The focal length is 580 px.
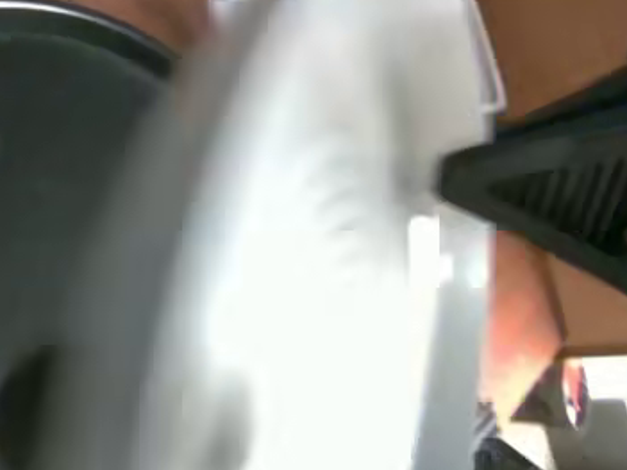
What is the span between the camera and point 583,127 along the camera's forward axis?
176 mm

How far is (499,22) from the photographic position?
0.746 m

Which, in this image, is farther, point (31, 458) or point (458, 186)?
point (31, 458)

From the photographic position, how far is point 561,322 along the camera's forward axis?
3.131ft

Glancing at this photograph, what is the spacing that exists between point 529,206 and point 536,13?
62.4 cm

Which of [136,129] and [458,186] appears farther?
[136,129]

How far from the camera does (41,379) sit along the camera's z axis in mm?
335

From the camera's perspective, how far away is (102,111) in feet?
1.329

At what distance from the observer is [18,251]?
34.2 centimetres

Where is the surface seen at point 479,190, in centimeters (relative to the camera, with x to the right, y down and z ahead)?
(5.3, -1.4, 18.8)

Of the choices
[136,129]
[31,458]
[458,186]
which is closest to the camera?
[458,186]

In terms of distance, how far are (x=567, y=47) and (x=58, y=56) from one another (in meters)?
0.593

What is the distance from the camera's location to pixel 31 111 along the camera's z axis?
367 mm

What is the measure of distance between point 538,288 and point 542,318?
4.8cm

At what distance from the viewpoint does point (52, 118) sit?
0.376 meters

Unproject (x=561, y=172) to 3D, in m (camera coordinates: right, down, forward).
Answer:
(0.077, -0.019, 0.182)

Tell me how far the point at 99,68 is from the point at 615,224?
35.2cm

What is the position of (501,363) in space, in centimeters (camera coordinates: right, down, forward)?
(25.0, 17.2, 77.2)

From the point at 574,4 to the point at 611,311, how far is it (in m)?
0.479

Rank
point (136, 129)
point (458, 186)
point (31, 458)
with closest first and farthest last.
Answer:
1. point (458, 186)
2. point (31, 458)
3. point (136, 129)

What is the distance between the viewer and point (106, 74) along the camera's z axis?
1.354 feet

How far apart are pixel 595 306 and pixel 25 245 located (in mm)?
860
